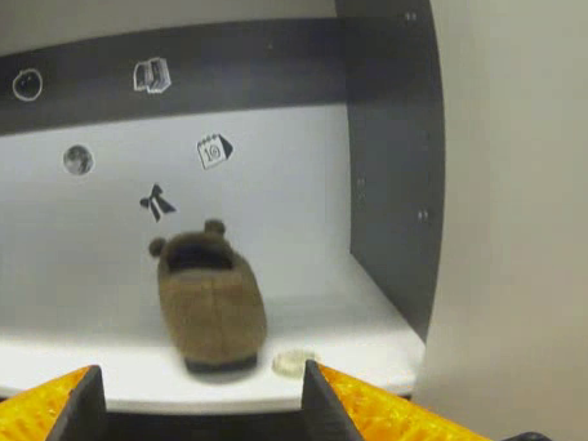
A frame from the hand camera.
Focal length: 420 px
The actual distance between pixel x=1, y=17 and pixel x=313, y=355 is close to 58.9 centimetres.
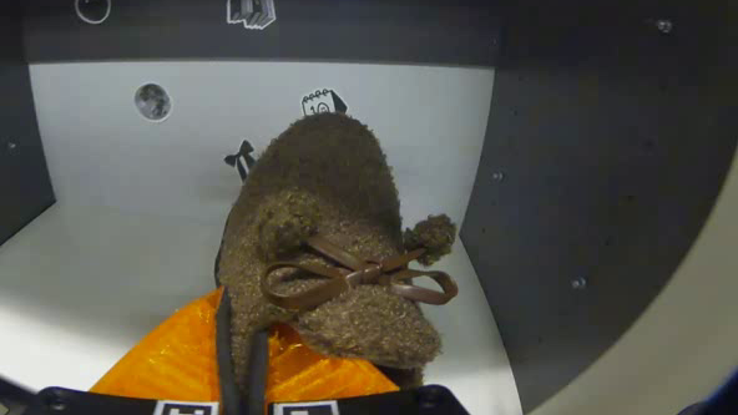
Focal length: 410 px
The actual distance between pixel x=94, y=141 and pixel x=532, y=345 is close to 47.4 centimetres.
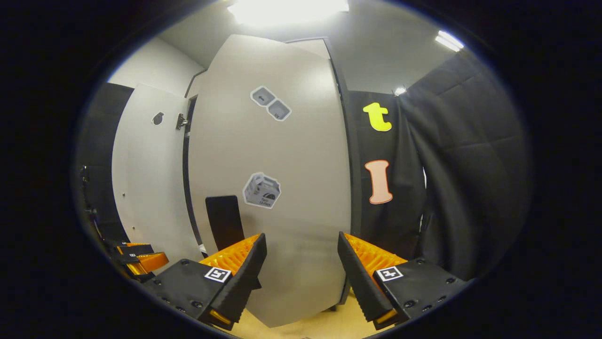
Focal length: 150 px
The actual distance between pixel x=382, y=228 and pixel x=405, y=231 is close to 19.7 centimetres.
